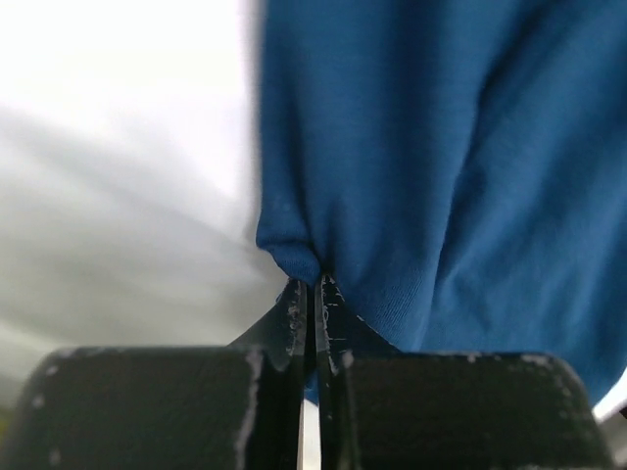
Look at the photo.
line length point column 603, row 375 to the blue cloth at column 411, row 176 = 162 mm.
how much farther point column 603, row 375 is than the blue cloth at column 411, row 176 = 60 mm.
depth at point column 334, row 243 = 139 mm.
